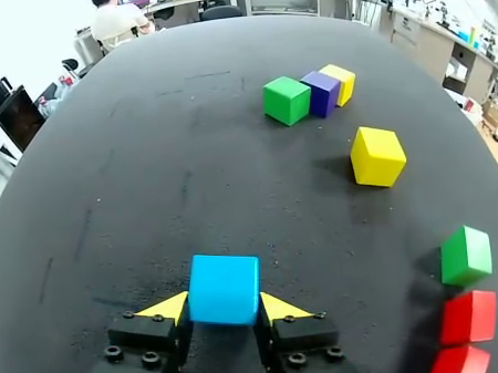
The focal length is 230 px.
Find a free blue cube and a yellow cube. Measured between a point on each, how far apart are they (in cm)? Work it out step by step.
Free blue cube: at (224, 296), depth ≈ 9.4 cm
Yellow cube: at (379, 158), depth ≈ 12.5 cm
Difference in the image plane ≈ 12.3 cm
Depth difference = 12.5 - 9.4 = 3.1 cm
Total distance = √(difference in the image plane² + depth difference²) = √(12.3² + 3.1²) = 12.7 cm
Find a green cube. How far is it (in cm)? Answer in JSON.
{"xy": [287, 96], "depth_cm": 16.7}
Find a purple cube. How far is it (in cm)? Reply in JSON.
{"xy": [324, 85], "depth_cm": 17.0}
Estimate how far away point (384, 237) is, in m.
0.126
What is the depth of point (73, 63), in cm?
140.1
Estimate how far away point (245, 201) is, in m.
0.156
